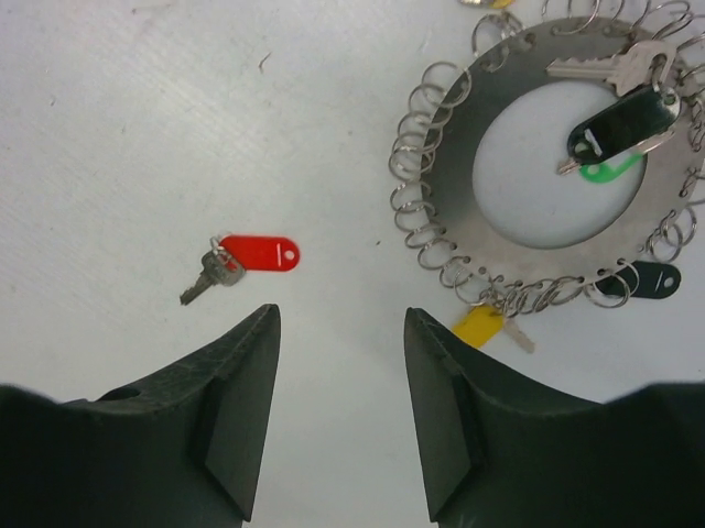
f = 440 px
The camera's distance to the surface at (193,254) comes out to 26.2 centimeters.
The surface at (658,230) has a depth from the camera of 23.0 centimeters.
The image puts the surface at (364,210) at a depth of 24.3 centimeters.
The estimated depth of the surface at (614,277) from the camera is 24.3 centimeters.
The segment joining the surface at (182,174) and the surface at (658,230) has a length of 26.1 centimeters.
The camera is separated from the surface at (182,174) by 24.1 centimeters.
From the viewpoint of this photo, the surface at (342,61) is 21.0 centimeters away.
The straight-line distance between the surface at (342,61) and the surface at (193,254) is 14.0 centimeters.
